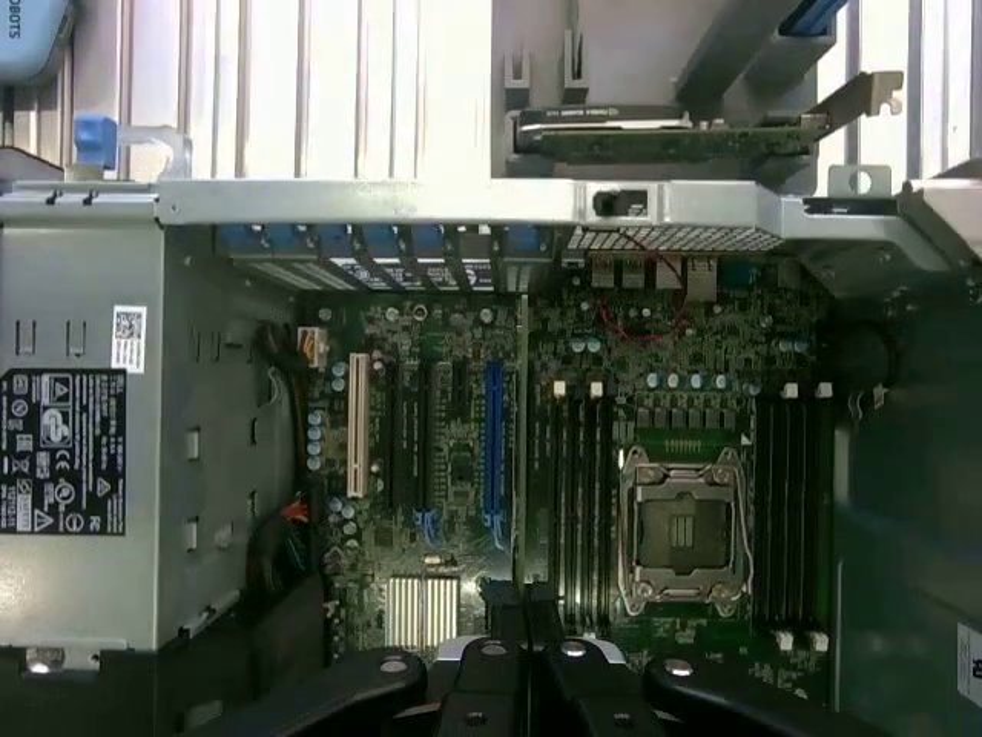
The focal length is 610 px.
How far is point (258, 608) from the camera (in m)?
0.28
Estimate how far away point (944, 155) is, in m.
0.39
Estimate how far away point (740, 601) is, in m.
0.36
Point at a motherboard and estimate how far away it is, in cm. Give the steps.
Pixel: (611, 436)
Edges: (307, 473), (829, 478)
Apparent span = sqrt((829 - 307)**2 + (478 - 473)**2) = 522 px
Real span ~ 32.0 cm
Depth = focal length * real span / apparent span = 610 * 32.0 / 522 = 37.4 cm
